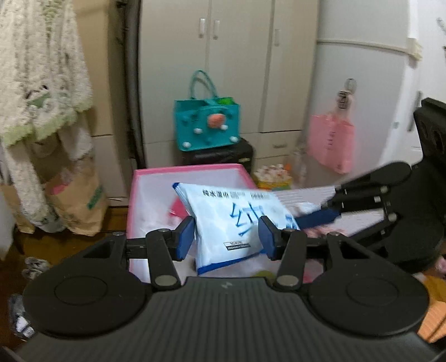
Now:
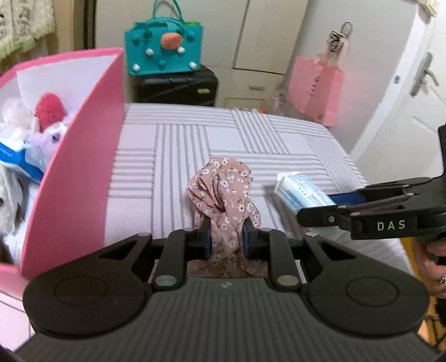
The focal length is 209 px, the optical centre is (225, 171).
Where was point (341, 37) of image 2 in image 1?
[347, 94]
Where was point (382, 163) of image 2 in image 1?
hidden
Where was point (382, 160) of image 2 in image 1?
hidden
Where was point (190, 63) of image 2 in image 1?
[231, 137]
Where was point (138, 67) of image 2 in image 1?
[188, 144]
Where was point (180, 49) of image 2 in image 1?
[223, 127]
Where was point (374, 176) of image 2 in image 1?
hidden
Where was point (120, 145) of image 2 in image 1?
hidden
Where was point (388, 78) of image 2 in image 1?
[389, 125]
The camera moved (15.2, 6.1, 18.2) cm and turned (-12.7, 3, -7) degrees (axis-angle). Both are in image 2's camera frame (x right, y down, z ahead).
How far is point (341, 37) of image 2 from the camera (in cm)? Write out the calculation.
Match in image 1: (347, 94)
Lens distortion: too large to triangulate
Estimated depth ≈ 66.0 cm
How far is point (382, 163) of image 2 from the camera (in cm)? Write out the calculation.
Match in image 1: hidden, so can't triangulate
Estimated depth ≈ 84.7 cm
